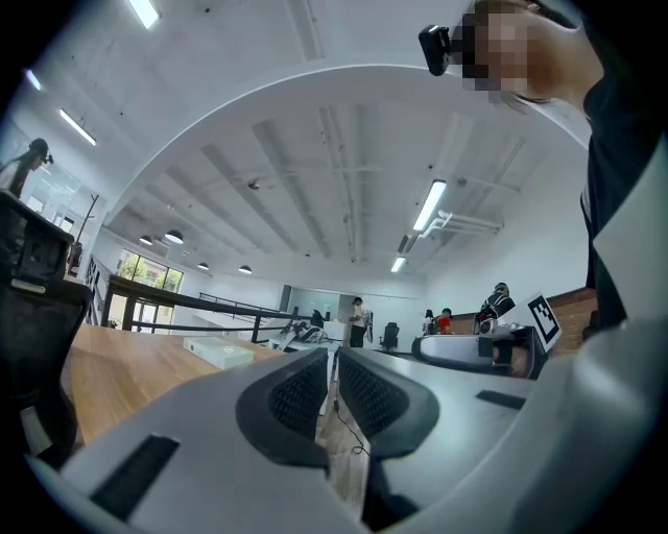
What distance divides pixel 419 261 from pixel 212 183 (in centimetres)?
672.5

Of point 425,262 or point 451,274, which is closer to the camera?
point 451,274

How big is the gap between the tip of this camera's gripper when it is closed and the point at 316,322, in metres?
3.707

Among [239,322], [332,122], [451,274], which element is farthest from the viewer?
[239,322]

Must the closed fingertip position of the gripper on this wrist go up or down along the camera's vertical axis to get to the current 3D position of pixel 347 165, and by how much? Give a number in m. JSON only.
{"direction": "up", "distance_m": 1.777}

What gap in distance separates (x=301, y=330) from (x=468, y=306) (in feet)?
12.622

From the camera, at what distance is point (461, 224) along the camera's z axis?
2.315 metres

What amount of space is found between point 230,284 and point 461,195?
922.0 cm

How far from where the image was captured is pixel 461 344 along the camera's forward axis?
0.124 meters

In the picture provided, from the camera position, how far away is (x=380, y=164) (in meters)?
2.355

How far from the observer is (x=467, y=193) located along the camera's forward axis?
7.268 feet

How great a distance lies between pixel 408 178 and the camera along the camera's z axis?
247.5 cm

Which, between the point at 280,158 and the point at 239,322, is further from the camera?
the point at 239,322

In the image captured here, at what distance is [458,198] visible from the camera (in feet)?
7.844

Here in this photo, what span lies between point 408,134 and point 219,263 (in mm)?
9324

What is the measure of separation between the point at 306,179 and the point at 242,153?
1461 mm

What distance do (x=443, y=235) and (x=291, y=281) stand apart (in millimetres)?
5986

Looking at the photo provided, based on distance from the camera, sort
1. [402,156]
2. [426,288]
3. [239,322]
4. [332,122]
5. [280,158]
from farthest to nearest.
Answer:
[239,322] > [426,288] > [280,158] > [402,156] > [332,122]

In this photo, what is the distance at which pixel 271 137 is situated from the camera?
216.8 cm

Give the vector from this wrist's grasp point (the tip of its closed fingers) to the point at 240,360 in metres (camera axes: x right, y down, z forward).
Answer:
(-0.492, 0.427, 0.586)

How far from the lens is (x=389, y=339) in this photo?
5.052m

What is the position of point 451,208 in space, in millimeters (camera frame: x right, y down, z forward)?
(2403, -1243, 2659)

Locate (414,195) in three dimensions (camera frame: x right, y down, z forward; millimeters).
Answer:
(1640, -1476, 2796)

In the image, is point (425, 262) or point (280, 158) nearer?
point (280, 158)

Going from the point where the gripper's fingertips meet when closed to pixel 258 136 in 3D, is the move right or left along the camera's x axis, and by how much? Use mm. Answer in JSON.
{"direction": "left", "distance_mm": 1227}

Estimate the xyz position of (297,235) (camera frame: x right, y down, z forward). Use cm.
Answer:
(-130.6, -127.8, 579.1)

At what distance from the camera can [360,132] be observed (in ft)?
6.217
